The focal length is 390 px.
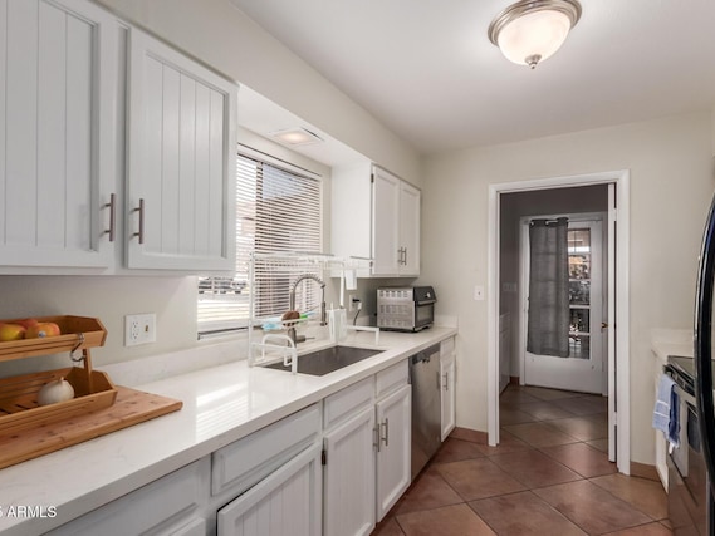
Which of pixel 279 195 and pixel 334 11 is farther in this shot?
pixel 279 195

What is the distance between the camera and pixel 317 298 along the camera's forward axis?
2639mm

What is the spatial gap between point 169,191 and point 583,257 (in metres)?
4.19

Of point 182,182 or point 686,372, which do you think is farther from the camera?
point 686,372

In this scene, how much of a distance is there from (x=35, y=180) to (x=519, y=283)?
4.32m

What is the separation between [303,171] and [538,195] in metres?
2.99

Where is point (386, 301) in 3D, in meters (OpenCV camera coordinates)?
(0.22, 0.26, 2.92)

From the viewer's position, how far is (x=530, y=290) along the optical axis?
426cm

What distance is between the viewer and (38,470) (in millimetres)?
822

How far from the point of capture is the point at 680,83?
6.67 feet

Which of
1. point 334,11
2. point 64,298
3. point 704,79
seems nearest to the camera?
point 64,298

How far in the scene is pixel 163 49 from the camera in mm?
1259

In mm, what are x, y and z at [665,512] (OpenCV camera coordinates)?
(1718, 1366, 2096)

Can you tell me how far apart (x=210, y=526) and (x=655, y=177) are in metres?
3.05

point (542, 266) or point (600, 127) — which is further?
point (542, 266)

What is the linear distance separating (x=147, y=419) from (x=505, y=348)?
3971mm

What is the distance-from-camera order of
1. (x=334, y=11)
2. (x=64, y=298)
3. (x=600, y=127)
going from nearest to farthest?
(x=64, y=298) < (x=334, y=11) < (x=600, y=127)

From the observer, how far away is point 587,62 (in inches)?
72.4

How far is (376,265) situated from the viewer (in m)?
2.60

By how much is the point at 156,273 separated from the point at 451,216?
8.01 feet

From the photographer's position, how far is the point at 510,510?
2130 millimetres

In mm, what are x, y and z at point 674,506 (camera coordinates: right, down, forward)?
(1526, 1149, 1809)

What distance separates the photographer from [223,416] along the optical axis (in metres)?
1.15
